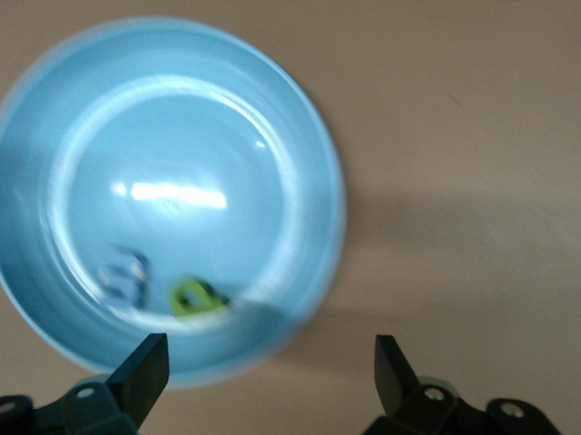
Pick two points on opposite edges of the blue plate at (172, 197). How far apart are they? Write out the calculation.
Real size ≈ 20.1 cm
Edge pixels: (172, 19), (172, 384)
Size in the image = 384 - 19 = 365 px
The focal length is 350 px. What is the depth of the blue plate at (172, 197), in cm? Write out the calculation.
Distance from the camera = focal length · real size / size in the image = 350 · 20.1 / 365 = 19.3 cm
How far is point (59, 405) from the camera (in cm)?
10.1
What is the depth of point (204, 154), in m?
0.21
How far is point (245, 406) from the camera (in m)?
0.22
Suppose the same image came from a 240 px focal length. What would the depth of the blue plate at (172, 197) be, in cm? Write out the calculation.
Distance from the camera = focal length · real size / size in the image = 240 · 20.1 / 365 = 13.2 cm
